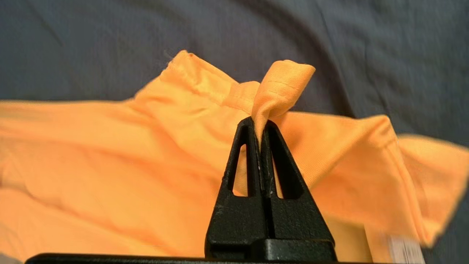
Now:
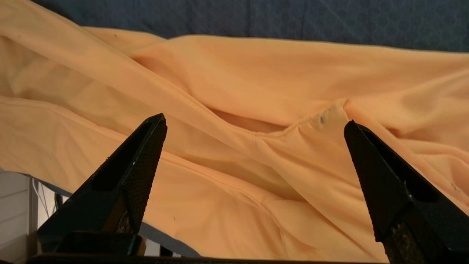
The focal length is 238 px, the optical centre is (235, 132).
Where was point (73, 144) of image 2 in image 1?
[29, 224]
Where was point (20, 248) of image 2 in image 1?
out of view
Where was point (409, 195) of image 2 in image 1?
on the gripper
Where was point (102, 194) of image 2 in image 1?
on the gripper
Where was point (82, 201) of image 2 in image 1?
on the gripper
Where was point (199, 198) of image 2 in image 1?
out of view
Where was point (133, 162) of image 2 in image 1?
on the gripper
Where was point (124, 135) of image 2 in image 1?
[67, 214]
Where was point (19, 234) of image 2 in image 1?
out of view
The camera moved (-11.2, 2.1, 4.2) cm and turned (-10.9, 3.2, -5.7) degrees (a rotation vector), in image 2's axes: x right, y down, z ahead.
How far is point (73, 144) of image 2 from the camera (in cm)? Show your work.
Match in image 1: (29, 224)
Lens distortion: small
Without the rotation = (29, 224) rotated by (10.9, -3.2, 5.7) degrees = (9, 157)
Parallax in x = 9 − 73 = -64 px
Pixels from centre = 9 − 235 = -226 px
Depth = (focal length × move right − pixels from centre × move ahead) / parallax = (238 × (-11.2) − (-226) × 4.2) / (-64) = (-2665.6 − (-949.2)) / (-64) = -1716.4 / (-64) = 26.8 cm
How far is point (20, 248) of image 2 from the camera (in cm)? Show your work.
Match in image 1: out of view, so can't triangulate
Depth ≈ 108.9 cm
